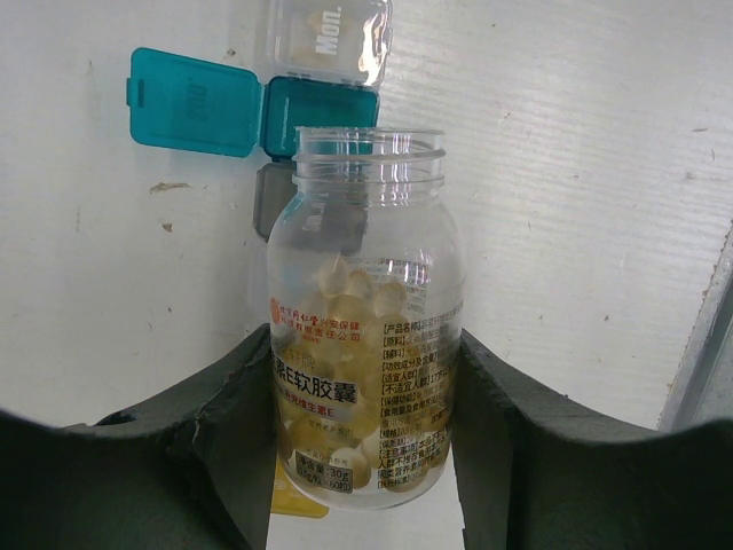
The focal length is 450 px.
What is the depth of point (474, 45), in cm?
16.8
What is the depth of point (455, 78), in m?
0.171
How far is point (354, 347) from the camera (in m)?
0.099
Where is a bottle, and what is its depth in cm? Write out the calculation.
Position in the image: (368, 262)
Edges: (366, 128), (366, 508)
Apparent span = 508 − 128 = 380 px
Actual span ≈ 9.0 cm
Depth = focal length × actual span ÷ apparent span = 450 × 9.0 ÷ 380 = 10.7 cm
